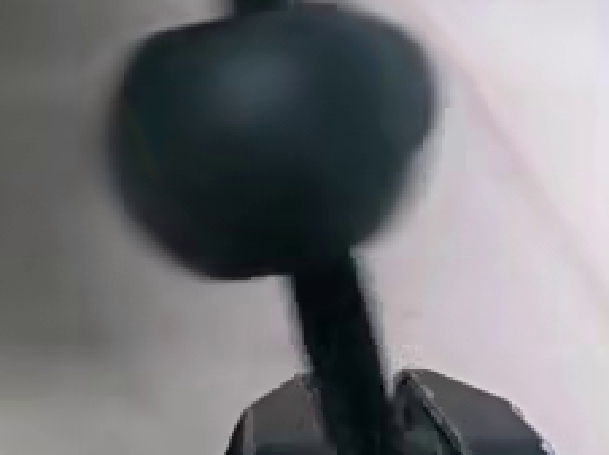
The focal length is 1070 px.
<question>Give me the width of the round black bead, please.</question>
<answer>2.5 cm</answer>
